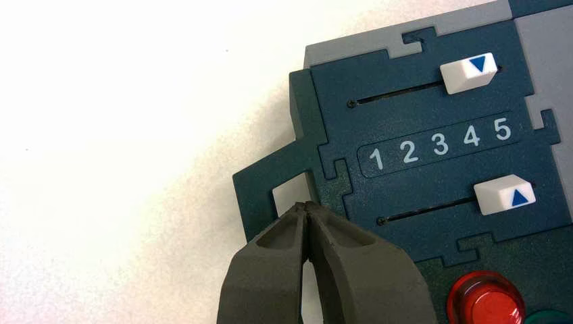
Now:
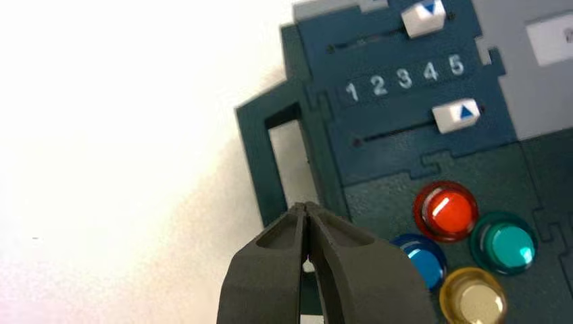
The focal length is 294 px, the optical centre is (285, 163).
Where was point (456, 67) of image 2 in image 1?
[502, 133]
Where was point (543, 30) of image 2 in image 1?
out of view
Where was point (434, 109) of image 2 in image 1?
[476, 186]
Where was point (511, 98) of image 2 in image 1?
[567, 172]
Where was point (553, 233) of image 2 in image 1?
out of view
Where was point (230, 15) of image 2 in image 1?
[226, 37]
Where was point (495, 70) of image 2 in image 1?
[548, 138]
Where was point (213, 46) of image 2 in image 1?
[206, 73]
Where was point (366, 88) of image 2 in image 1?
[394, 154]
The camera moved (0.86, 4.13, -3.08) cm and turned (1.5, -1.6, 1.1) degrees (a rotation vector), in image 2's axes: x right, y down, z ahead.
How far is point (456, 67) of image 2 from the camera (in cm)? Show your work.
Same point in image 1: (502, 133)
Lens distortion: small
Without the rotation = (502, 133) rotated by (-1.5, 1.6, -1.1) degrees = (514, 136)
Shift in y = 136 − 67 = 69 px
Pixels from centre = 136 − 163 = -27 px
Depth = (focal length × move down − pixels from centre × move ahead) ÷ shift = (294 × 4.13 − (-27) × (-3.08)) ÷ 69 = (1214.22 − 83.16) ÷ 69 = 1131.06 ÷ 69 = 16.4 cm
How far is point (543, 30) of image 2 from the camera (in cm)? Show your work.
Same point in image 1: out of view, so can't triangulate
Depth ≈ 16.5 cm
